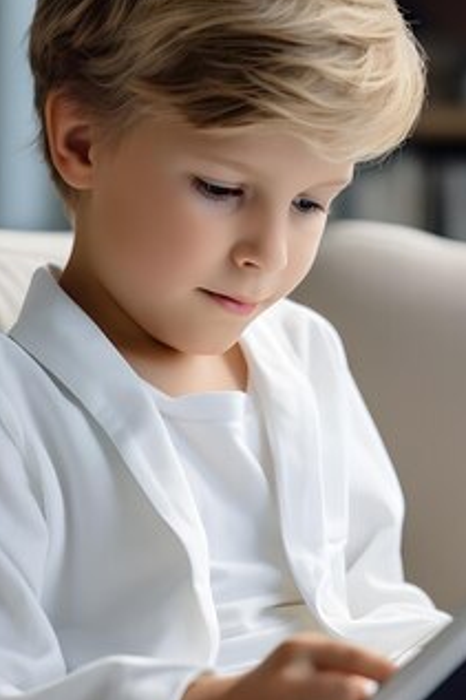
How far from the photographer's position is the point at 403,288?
144 centimetres

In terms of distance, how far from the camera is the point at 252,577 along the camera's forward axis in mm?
1178

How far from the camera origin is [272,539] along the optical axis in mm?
1198

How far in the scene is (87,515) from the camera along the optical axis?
3.59 feet

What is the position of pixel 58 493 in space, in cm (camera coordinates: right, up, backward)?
(-10, -8, -109)

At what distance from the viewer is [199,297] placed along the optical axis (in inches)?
44.8

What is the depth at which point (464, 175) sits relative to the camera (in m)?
2.85

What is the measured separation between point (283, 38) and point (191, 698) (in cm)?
37

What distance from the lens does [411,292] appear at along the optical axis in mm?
1431

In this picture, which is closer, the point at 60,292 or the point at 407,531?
the point at 60,292

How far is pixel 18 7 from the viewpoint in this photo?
2.93 m

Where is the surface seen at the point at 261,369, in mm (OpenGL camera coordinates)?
(18, -13, -1249)

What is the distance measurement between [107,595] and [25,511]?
0.07m

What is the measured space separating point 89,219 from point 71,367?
106mm

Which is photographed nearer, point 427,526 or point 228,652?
point 228,652

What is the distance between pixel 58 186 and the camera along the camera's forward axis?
49.1 inches

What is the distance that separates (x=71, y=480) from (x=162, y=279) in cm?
13

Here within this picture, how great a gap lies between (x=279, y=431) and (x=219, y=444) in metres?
0.05

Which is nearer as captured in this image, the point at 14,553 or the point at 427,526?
the point at 14,553

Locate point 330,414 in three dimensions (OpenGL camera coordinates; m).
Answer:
(0.06, -0.04, -1.29)

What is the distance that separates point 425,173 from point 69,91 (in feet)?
5.82
